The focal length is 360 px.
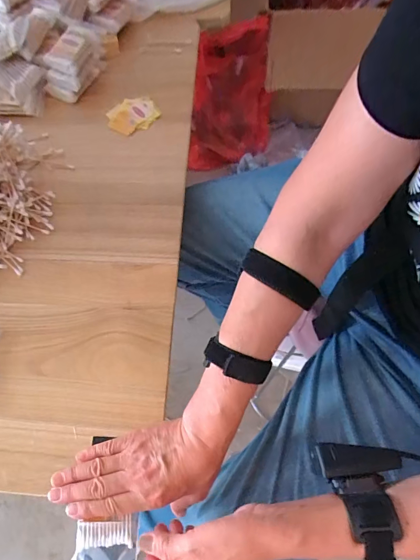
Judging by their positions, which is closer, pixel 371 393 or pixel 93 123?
pixel 371 393

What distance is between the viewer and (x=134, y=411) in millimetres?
375

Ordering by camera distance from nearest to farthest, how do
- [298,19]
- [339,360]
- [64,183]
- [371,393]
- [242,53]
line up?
[371,393] < [339,360] < [64,183] < [298,19] < [242,53]

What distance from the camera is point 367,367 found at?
1.349 ft

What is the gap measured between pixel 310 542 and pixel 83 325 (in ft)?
1.09

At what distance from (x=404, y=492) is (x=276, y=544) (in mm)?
115

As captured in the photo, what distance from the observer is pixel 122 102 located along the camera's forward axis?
0.62 meters

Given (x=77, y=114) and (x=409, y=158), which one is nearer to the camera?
(x=409, y=158)

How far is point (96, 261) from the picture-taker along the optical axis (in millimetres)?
475

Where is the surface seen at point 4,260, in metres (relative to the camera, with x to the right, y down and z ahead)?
(-0.279, -0.020, 0.470)

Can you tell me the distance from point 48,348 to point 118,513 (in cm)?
21.1

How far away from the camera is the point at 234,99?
4.224ft

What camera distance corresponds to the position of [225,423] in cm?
31.1

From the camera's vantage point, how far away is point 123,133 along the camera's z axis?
59.2 centimetres

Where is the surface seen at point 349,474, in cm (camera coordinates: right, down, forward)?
(12.2, 17.4, 29.5)

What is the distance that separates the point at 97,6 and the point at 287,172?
41.7cm

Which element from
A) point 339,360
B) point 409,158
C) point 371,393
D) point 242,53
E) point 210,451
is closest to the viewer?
point 409,158

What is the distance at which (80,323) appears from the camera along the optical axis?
1.405 feet

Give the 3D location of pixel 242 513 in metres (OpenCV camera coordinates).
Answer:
(0.030, 0.209, 0.280)

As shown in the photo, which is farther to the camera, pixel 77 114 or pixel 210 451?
pixel 77 114

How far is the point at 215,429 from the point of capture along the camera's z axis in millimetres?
312

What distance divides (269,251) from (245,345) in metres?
0.08

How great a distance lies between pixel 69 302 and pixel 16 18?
477mm
